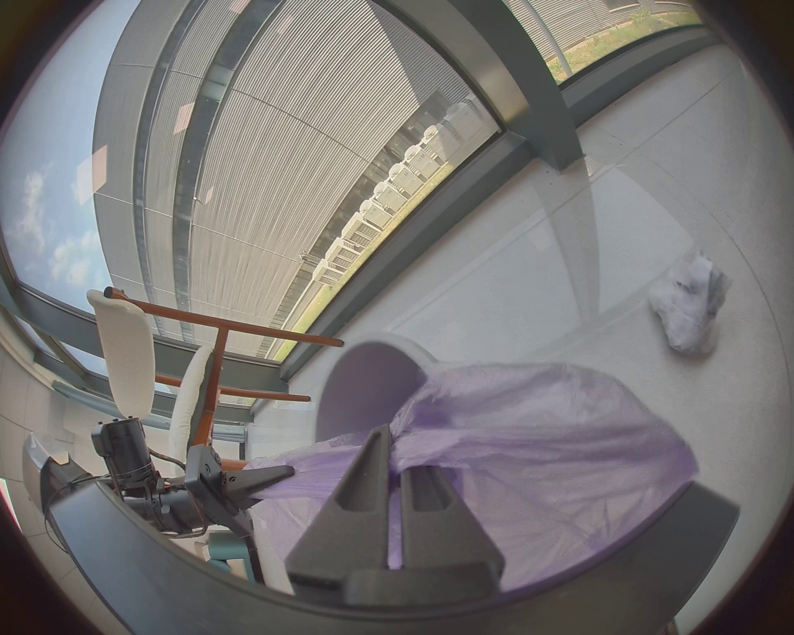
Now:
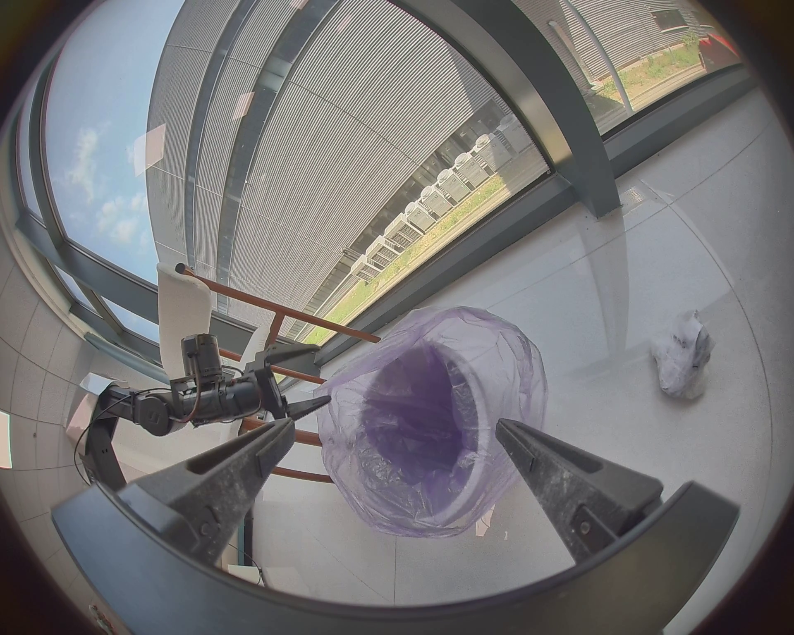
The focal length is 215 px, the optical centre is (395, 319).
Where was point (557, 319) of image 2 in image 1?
[534, 286]
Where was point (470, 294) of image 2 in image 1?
[429, 275]
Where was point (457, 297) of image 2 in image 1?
[416, 281]
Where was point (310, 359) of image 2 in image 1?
[276, 374]
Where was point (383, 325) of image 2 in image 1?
[343, 324]
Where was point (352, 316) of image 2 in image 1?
[313, 321]
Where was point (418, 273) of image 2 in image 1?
[371, 261]
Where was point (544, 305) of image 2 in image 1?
[515, 273]
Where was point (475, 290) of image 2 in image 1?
[435, 270]
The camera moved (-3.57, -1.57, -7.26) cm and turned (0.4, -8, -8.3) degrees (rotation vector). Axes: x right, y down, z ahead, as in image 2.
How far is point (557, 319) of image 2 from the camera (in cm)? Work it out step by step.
Same point in image 1: (534, 286)
Lens distortion: too large to triangulate
Depth ≈ 34.8 cm
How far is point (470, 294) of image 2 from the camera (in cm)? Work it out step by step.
Same point in image 1: (429, 275)
Lens distortion: small
With the camera's turn undone = (429, 275) rotated by (-0.4, 8, 8.3) degrees = (467, 283)
Disparity in y = 283 - 294 = -11 px
Pixels from centre = 283 - 319 = -36 px
Depth = (focal length * move down - pixels from centre * move ahead) / disparity = (215 * (-1.57) - (-36) * (-7.26)) / (-11) = (-337.55 - 261.36) / (-11) = -598.91 / (-11) = 54.4 cm
